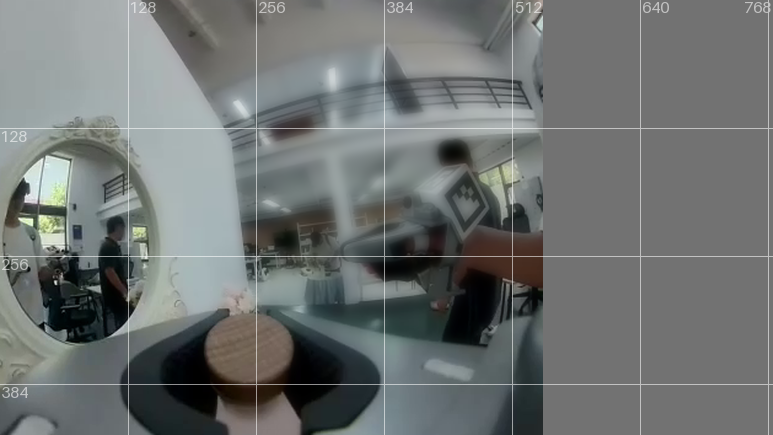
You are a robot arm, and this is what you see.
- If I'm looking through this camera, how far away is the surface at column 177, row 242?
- 25.5 inches.
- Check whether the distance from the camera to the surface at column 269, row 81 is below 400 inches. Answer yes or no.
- Yes.
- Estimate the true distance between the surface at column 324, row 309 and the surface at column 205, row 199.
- 102.6 inches.
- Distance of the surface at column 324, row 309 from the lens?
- 105.6 inches.
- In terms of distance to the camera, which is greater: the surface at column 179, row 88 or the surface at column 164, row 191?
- The surface at column 179, row 88.
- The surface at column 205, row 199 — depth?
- 36.1 inches.
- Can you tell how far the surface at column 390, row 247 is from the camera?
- 8.2 inches.
